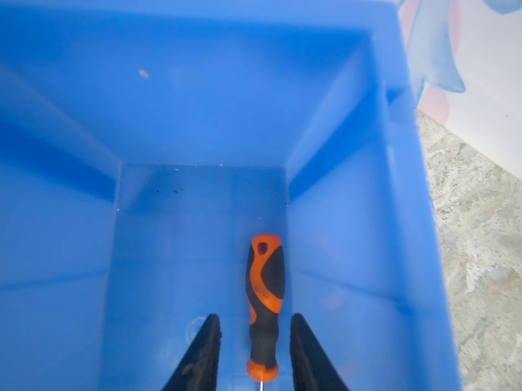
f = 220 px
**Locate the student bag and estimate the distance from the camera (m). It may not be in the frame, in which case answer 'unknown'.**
unknown

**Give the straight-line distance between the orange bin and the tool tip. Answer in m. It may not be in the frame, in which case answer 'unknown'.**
unknown

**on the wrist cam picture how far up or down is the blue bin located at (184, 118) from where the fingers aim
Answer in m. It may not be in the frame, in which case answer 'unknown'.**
Up: 0.072 m.

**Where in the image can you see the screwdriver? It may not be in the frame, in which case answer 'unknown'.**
(265, 297)

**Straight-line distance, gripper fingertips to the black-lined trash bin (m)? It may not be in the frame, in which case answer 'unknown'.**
unknown

